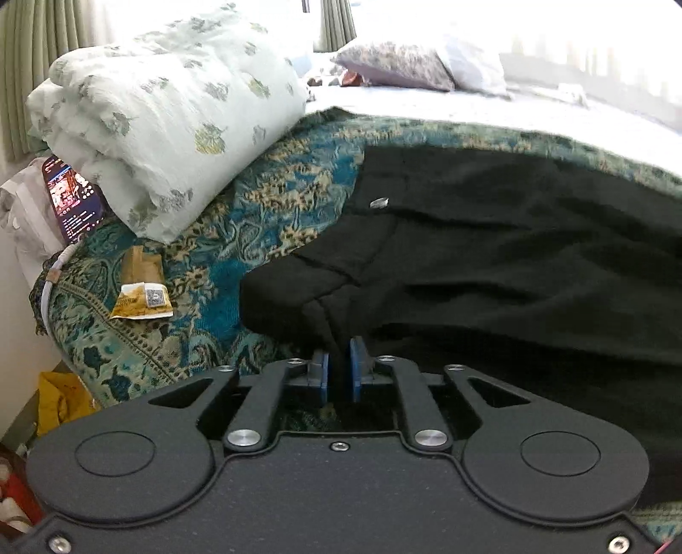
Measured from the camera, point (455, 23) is 70.5 centimetres away.
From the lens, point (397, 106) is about 67.0 centimetres away.
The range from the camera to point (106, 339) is 19.7 centimetres.
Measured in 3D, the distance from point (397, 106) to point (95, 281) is 68.9 centimetres.
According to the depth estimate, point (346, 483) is 4.7 centimetres from the camera.
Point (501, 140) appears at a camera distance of 43.5 centimetres.
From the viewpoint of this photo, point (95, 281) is 24.4 centimetres away.
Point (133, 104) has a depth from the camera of 24.9 centimetres.
